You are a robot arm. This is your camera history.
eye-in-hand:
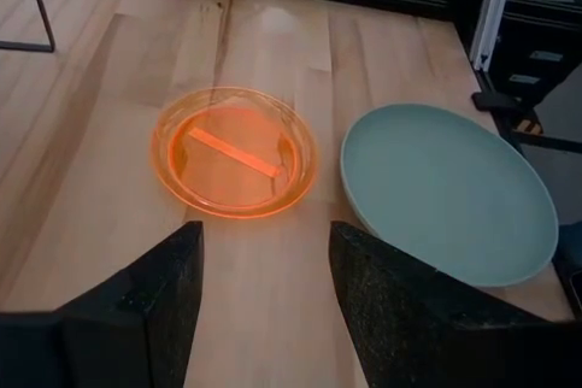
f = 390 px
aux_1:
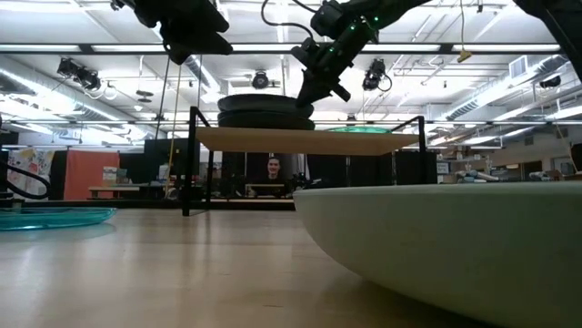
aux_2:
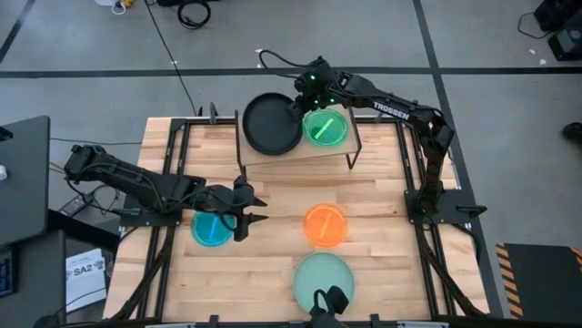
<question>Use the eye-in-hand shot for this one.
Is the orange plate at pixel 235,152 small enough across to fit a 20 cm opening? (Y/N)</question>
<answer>Y</answer>
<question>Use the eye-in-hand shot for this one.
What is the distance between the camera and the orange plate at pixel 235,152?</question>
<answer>39.0 cm</answer>
